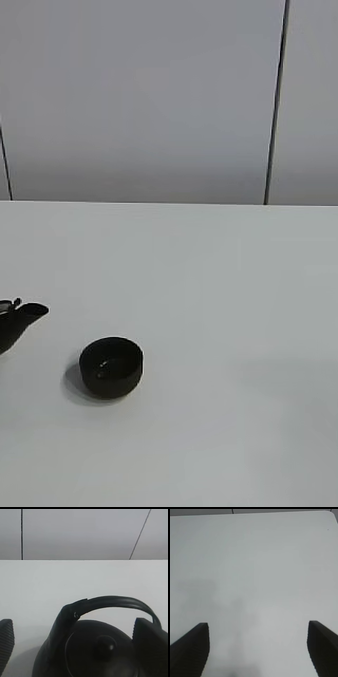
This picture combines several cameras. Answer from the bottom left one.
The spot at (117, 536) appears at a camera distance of 0.57m.
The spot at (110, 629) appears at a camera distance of 0.21m.
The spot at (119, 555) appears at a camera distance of 0.62m.
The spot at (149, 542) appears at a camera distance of 0.62m.
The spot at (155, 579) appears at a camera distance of 0.47m.
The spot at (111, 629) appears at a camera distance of 0.21m.
